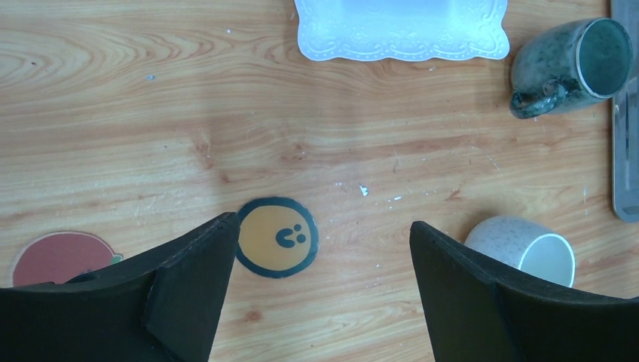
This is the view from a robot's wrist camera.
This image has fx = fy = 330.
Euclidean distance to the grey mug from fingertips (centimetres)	32.8
